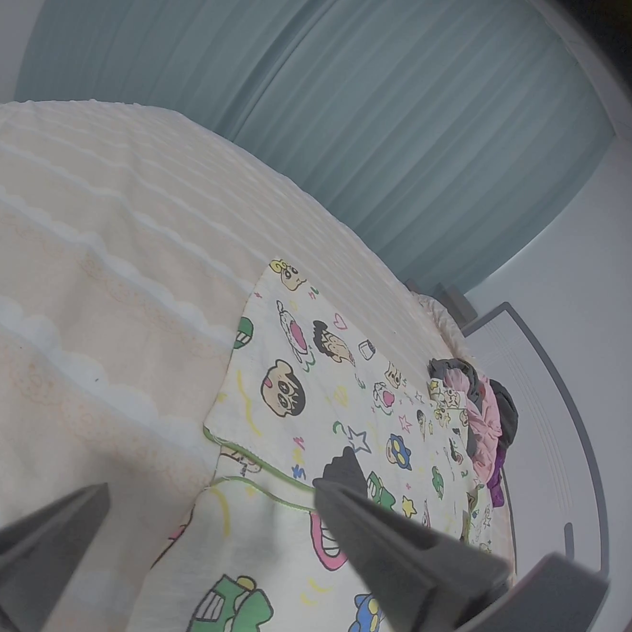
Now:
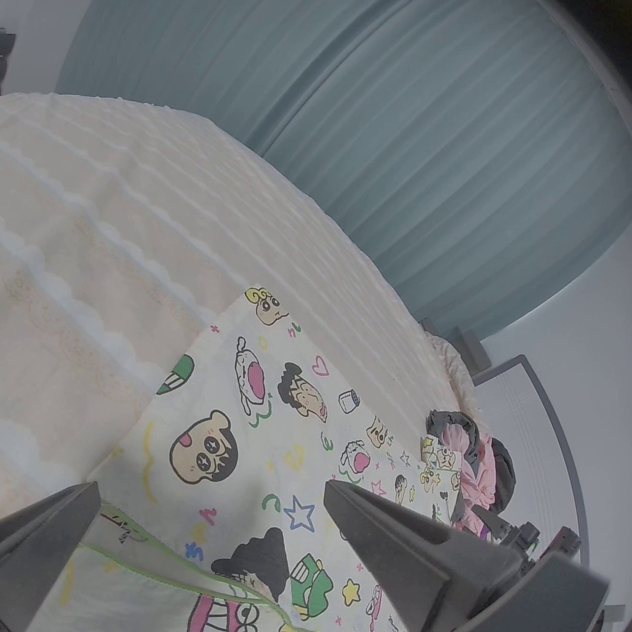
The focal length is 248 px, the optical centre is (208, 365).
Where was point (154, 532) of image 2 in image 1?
[267, 460]
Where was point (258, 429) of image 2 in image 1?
[310, 373]
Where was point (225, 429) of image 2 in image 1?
[289, 374]
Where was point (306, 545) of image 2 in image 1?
[368, 464]
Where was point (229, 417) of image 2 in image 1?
[289, 364]
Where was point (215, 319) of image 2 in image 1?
[255, 288]
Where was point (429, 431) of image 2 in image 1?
[432, 376]
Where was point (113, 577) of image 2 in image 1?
[249, 505]
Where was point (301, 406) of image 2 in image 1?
[334, 355]
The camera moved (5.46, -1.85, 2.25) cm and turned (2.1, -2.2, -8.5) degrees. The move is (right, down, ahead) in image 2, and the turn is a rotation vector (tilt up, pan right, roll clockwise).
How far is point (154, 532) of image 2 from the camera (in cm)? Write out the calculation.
Same point in image 1: (267, 460)
Lens distortion: too large to triangulate
Depth ≈ 10.4 cm
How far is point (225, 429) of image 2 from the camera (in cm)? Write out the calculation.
Same point in image 1: (289, 374)
Lens distortion: small
With the camera's turn undone = (289, 374) rotated by (-2.1, 2.2, 8.5) degrees = (297, 396)
Disparity in x = 297 - 225 = 72 px
Pixels from centre = 297 - 208 = 89 px
Depth = (focal length * move right - pixels from centre * move ahead) / disparity = (248 * 5.46 - 89 * 2.25) / 72 = (1354.08 - 200.25) / 72 = 1153.83 / 72 = 16.0 cm
